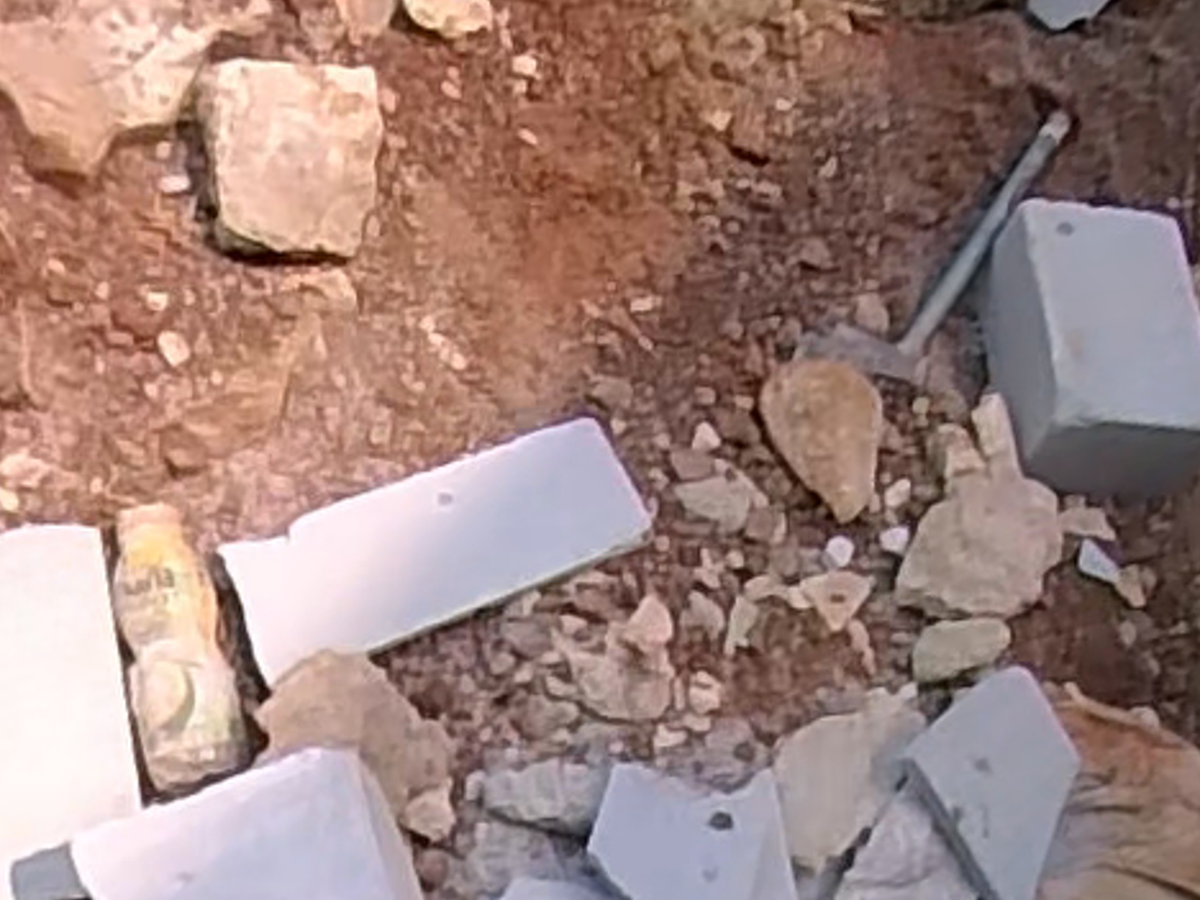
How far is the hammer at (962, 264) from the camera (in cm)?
126.0
